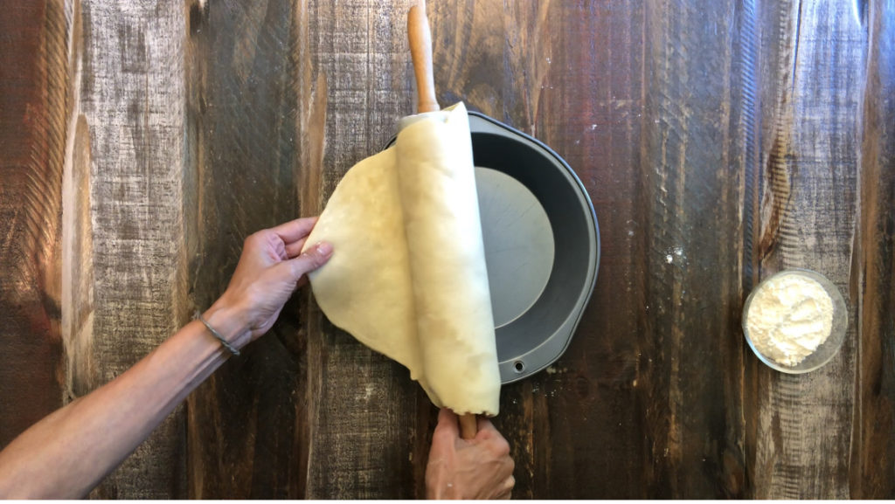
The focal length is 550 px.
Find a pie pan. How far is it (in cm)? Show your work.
Pixel: (531, 244)
Endpoints: (518, 131), (548, 364)
Size in pixels = √((548 − 518)² + (364 − 131)²) = 235 px
Actual size ≈ 22.0 cm
Depth = focal length × actual size / size in pixels = 550 × 22.0 / 235 = 51.5 cm
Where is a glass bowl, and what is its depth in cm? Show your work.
Pixel: (824, 347)
Endpoints: (773, 368), (834, 285)
Size in pixels = √((834 − 773)² + (368 − 285)²) = 103 px
Actual size ≈ 9.4 cm
Depth = focal length × actual size / size in pixels = 550 × 9.4 / 103 = 50.2 cm
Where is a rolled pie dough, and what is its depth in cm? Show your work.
Pixel: (416, 261)
Endpoints: (400, 133), (440, 403)
Size in pixels = √((440 − 400)² + (403 − 133)²) = 273 px
Actual size ≈ 22.1 cm
Depth = focal length × actual size / size in pixels = 550 × 22.1 / 273 = 44.5 cm
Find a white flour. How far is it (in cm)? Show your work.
Pixel: (789, 318)
Endpoints: (767, 356), (813, 280)
Size in pixels = √((813 − 767)² + (356 − 280)²) = 89 px
Actual size ≈ 7.9 cm
Depth = focal length × actual size / size in pixels = 550 × 7.9 / 89 = 48.8 cm
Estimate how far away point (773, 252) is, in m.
0.53
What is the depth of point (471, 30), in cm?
52.7
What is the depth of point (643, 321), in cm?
52.9
